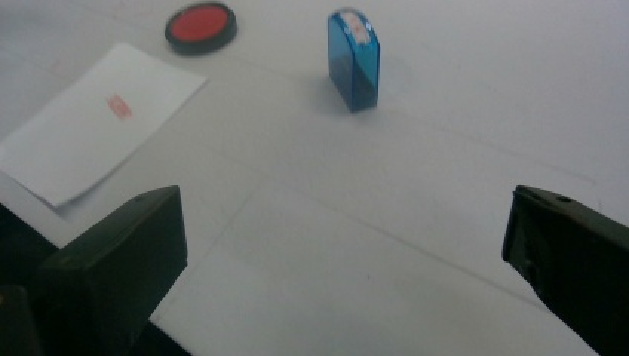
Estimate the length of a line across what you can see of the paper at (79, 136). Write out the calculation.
Actual span ≈ 14.6 cm
Opposite edges: (24, 184), (165, 64)
Span in pixels = √((165 − 24)² + (184 − 64)²) = 185 px
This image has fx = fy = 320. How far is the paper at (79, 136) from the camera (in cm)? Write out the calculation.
Distance from the camera = focal length × actual span / span in pixels = 320 × 14.6 / 185 = 25.3 cm
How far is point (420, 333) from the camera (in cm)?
16.2
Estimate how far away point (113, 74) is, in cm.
29.2
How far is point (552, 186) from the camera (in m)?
0.199
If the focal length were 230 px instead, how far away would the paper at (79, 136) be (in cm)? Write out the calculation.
Distance from the camera = focal length × actual span / span in pixels = 230 × 14.6 / 185 = 18.2 cm
